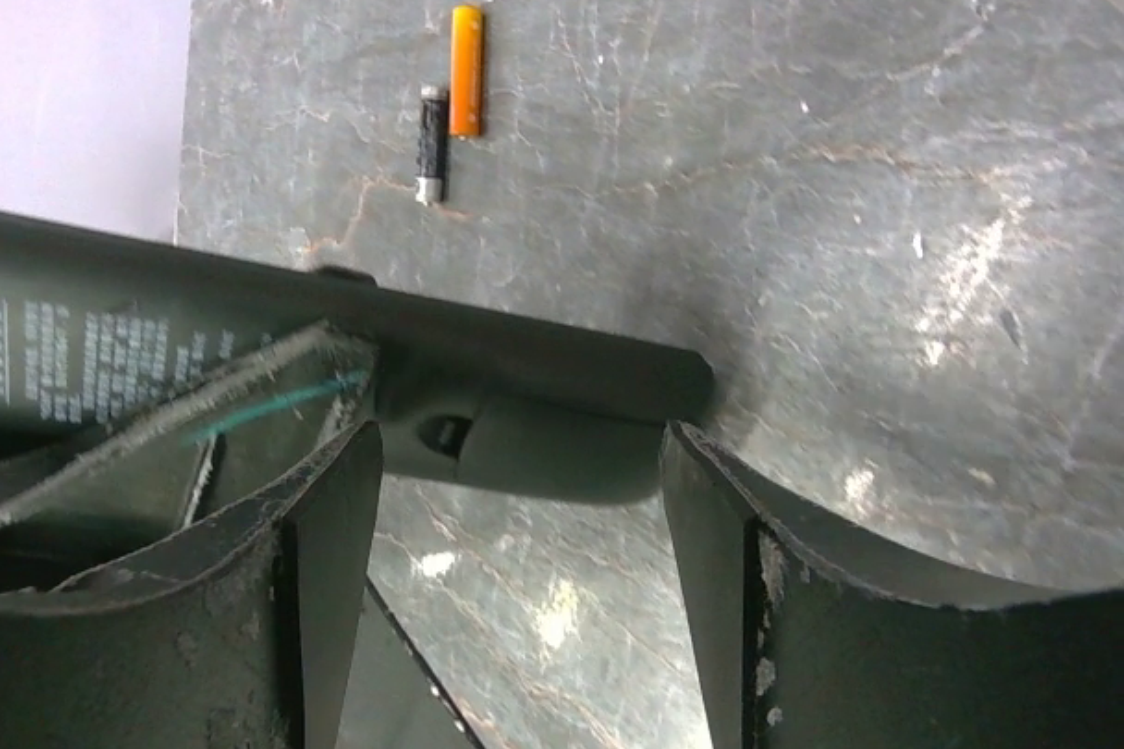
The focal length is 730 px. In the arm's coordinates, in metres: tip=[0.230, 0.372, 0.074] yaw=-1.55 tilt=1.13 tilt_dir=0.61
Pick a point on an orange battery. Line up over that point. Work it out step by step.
Orange battery: at (468, 17)
Where the gripper would land: (615, 425)
Error right in the image ≈ -0.085 m
Error up in the image ≈ 0.128 m
Image right, in the arm's axes = (cos(yaw), sin(yaw)) = (cos(-1.55), sin(-1.55)) = (0.021, -1.000)
Image up, in the arm's axes = (-sin(yaw), cos(yaw)) = (1.000, 0.021)
Move = error right × image right + error up × image up = -0.085 × (0.021, -1.000) + 0.128 × (1.000, 0.021) = (0.126, 0.088) m
Goal = tip + move = (0.230, 0.372) + (0.126, 0.088) = (0.356, 0.460) m
Distance to move = √(0.126² + 0.088²) = 0.154 m
Lined up already (within 0.02 m)? 0.154 ≥ 0.02, so no
